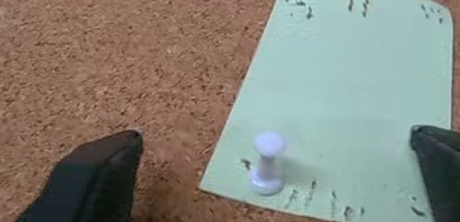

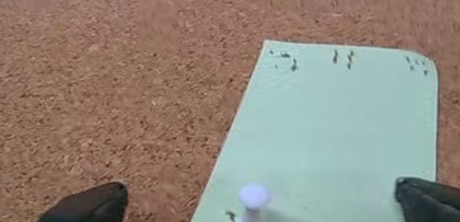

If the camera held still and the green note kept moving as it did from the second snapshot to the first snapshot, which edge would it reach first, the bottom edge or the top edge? the top edge
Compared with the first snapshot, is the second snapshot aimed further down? no
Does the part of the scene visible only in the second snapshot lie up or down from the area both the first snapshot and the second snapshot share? up
